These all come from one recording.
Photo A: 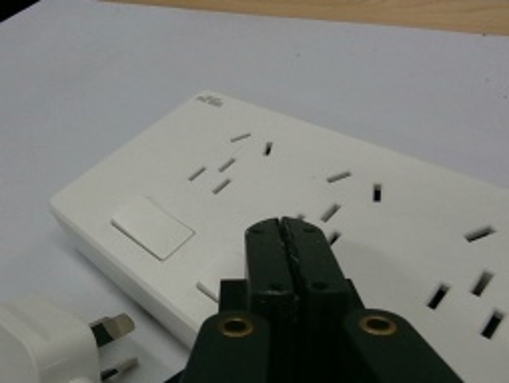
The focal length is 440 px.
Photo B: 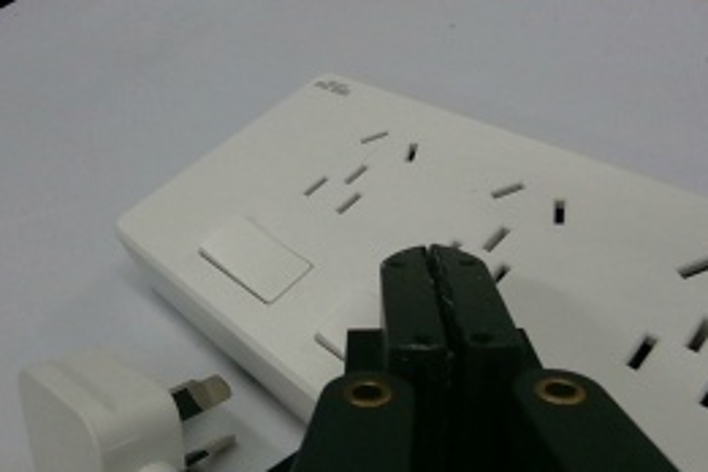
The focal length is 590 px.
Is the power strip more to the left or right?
Right.

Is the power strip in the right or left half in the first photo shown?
Right.

